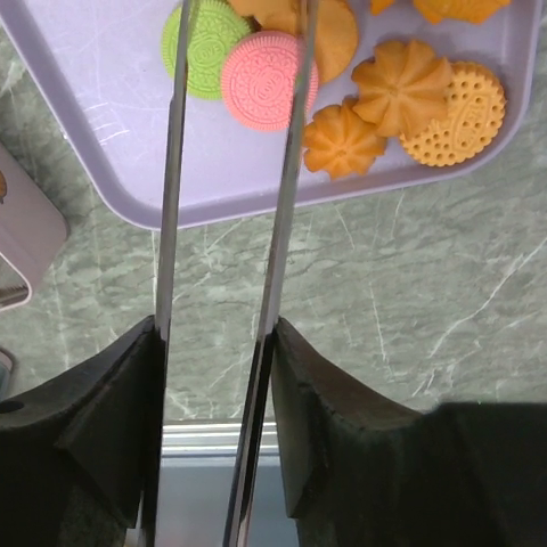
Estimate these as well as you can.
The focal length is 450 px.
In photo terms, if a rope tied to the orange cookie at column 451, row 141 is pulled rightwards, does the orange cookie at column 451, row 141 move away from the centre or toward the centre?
Away from the centre
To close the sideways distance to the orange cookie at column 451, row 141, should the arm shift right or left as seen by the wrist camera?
Right
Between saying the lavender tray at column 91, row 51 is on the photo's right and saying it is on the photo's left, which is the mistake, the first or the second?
The first
